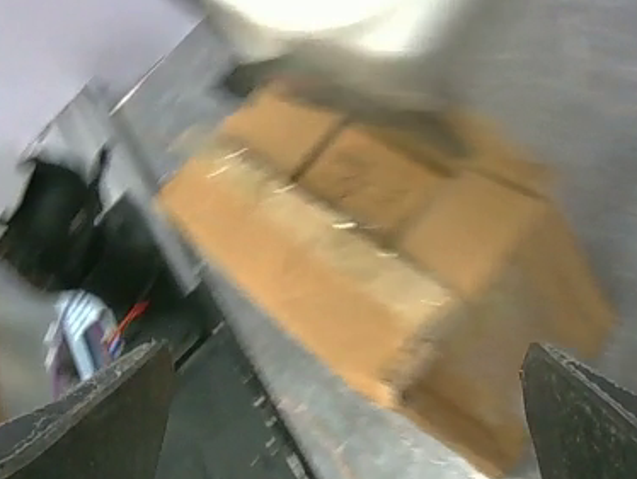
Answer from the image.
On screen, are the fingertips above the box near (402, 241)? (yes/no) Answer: No.
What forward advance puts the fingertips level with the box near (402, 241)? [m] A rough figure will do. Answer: Roughly 0.11 metres.
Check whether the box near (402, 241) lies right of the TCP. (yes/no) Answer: yes
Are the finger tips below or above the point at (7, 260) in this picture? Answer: Below.
